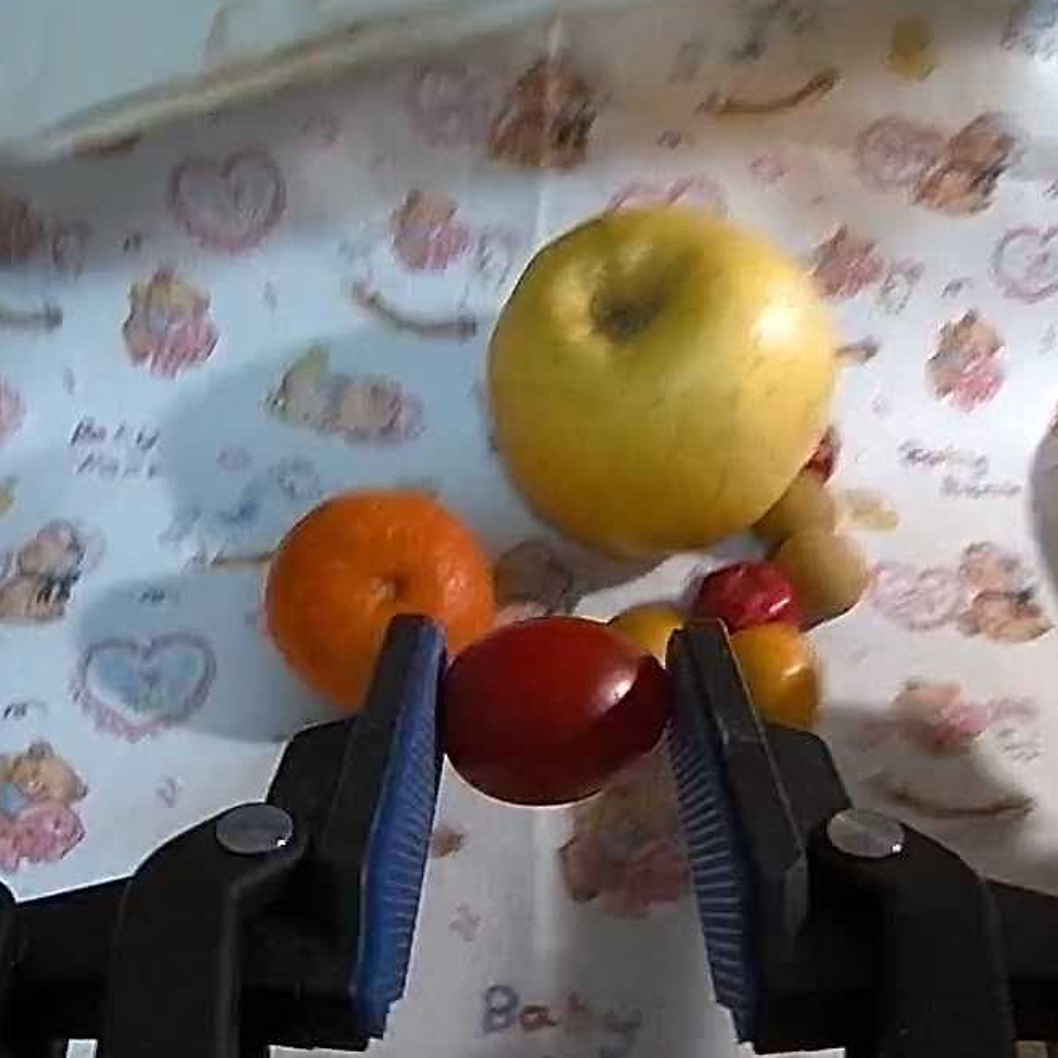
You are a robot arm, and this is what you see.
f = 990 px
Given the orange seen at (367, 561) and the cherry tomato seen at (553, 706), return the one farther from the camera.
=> From the camera's viewpoint, the farther of the orange seen at (367, 561) and the cherry tomato seen at (553, 706) is the orange.
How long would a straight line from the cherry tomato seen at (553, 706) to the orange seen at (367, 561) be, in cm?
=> Between the cherry tomato seen at (553, 706) and the orange seen at (367, 561), the distance is 10.5 cm.
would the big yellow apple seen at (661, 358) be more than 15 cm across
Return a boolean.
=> False
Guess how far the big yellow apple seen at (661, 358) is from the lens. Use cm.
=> The distance from the camera to the big yellow apple seen at (661, 358) is 21.2 cm.
